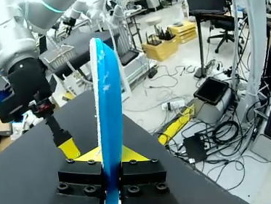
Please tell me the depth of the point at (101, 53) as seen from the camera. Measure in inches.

2.7 in.

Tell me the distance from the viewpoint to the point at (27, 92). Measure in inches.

8.0 in.

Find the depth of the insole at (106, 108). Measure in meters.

0.073 m.

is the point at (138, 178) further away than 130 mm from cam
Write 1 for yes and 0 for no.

0

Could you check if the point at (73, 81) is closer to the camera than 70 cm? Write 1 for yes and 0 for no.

0

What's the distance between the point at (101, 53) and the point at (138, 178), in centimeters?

6.8 cm.

